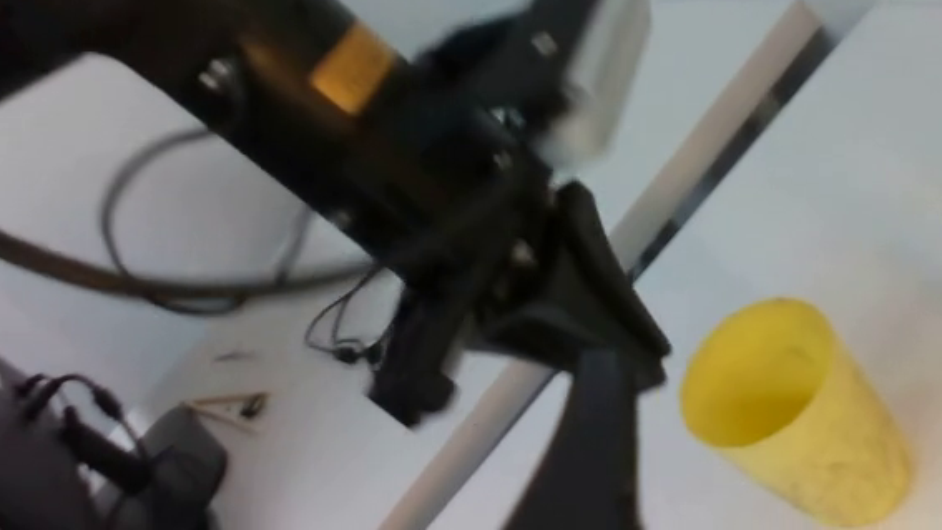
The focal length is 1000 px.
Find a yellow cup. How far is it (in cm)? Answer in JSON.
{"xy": [776, 392], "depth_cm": 47.1}
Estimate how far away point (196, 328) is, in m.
1.425
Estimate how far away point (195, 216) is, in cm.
143.6
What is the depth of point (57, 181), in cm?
138.2
